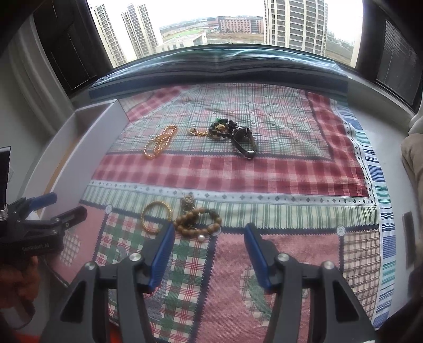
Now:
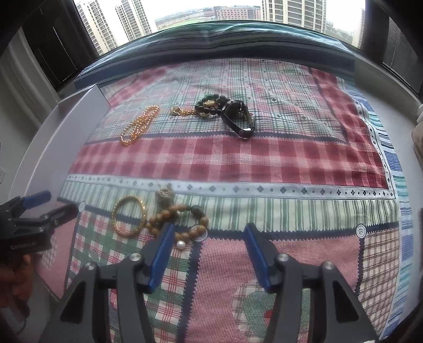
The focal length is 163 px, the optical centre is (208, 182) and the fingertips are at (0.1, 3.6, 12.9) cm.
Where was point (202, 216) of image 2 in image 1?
[217, 216]
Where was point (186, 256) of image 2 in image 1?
[205, 246]
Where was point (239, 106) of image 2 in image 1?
[245, 131]
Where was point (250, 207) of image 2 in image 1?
[252, 210]
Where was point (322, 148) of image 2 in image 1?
[310, 166]
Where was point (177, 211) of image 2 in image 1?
[198, 213]
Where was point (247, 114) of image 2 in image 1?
[251, 138]
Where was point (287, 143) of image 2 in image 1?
[281, 162]
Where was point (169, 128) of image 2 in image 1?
[187, 146]
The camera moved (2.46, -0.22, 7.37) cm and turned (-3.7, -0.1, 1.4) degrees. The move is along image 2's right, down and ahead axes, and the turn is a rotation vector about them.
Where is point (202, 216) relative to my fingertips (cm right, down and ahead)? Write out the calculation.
Same point in image 1: (217, 216)
Lens distortion: small
With the camera's turn undone = (217, 216) rotated by (3.7, 0.1, -1.4) degrees = (218, 205)
Parallax in x = 218 - 202 = 16 px
Pixels from centre = 218 - 208 = 10 px
Depth = (focal length × move right - pixels from centre × move ahead) / parallax = (163 × 2.46 - 10 × 7.37) / 16 = (400.98 - 73.7) / 16 = 327.28 / 16 = 20.5 cm
Right of the camera = (x - centre x) × depth / focal length = (202 - 208) × 20.5 / 163 = -0.8 cm
Down from the camera = (y - centre y) × depth / focal length = (216 - 182) × 20.5 / 163 = 4.3 cm
Offset = (right, down, depth) - fingertips = (-0.8, 4.3, 20.5) - (0.1, 3.6, 12.9) = (-0.9, 0.7, 7.6) cm
Between the fingers? no
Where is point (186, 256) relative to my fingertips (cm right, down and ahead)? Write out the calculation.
Same point in image 1: (205, 246)
Lens distortion: small
With the camera's turn undone = (205, 246) rotated by (3.7, 0.1, -1.4) degrees = (207, 234)
Parallax in y = 234 - 256 = -22 px
Pixels from centre = 234 - 182 = 52 px
Depth = (focal length × move down - pixels from centre × move ahead) / parallax = (163 × (-0.22) - 52 × 7.37) / (-22) = (-35.86 - 383.24) / (-22) = -419.1 / (-22) = 19.1 cm
Right of the camera ≈ -2.8 cm
Down from the camera ≈ 9.4 cm
Offset = (right, down, depth) - fingertips = (-2.8, 9.4, 19.1) - (0.1, 3.6, 12.9) = (-2.9, 5.8, 6.2) cm
Between the fingers? no
